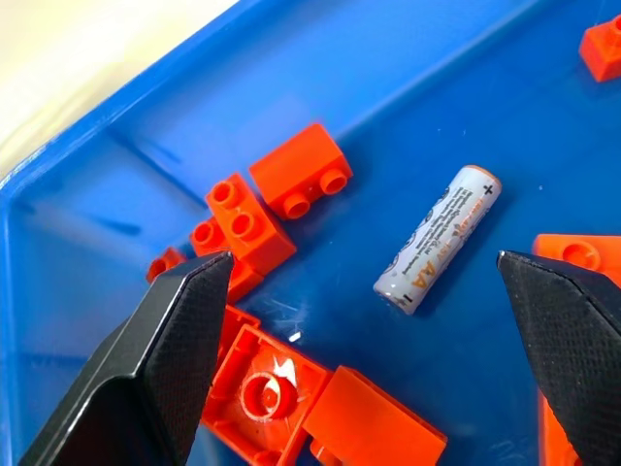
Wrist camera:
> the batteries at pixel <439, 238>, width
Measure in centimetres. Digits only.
1.5
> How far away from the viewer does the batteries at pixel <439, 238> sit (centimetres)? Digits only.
12.8
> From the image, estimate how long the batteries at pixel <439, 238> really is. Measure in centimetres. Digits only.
5.6
